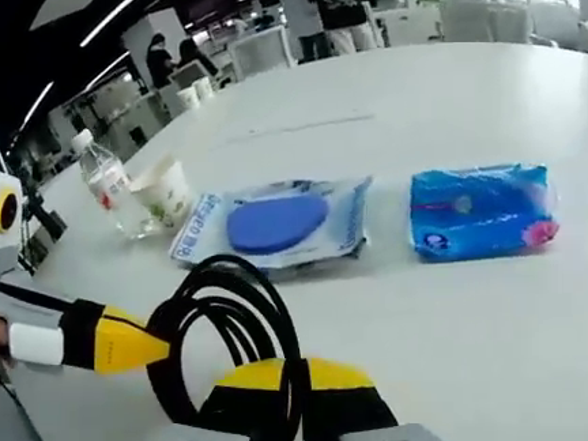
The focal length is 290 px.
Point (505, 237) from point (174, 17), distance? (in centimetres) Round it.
~628 centimetres

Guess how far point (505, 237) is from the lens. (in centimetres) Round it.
~18 centimetres

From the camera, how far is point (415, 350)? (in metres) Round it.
~0.16 metres

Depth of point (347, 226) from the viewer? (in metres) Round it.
~0.24 metres

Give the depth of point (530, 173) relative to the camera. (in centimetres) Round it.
~18 centimetres

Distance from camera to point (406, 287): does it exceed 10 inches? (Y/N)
N

